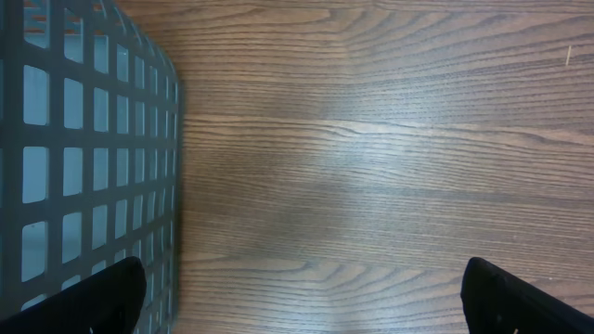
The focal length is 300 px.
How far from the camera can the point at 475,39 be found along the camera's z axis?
324 millimetres

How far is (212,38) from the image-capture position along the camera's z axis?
1.142 ft

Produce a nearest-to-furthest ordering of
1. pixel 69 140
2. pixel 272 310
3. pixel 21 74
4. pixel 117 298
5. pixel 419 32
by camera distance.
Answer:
pixel 117 298
pixel 21 74
pixel 69 140
pixel 419 32
pixel 272 310

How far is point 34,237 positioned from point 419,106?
0.338 m

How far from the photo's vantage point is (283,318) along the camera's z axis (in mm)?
357

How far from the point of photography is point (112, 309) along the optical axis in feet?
0.265

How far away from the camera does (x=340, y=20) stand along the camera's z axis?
0.335 m

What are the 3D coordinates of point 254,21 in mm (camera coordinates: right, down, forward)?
(-50, -167, 343)

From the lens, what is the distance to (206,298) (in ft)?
1.198

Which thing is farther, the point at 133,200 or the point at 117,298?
the point at 133,200

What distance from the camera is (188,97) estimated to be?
355 mm

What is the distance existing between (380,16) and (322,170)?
0.597 feet

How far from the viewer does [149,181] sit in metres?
0.279

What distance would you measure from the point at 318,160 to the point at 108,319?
0.914 feet

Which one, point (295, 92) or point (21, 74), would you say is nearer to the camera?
point (21, 74)

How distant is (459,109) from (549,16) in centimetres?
13.3

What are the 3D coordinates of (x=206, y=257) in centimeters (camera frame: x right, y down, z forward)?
(-11.1, 10.8, 36.2)
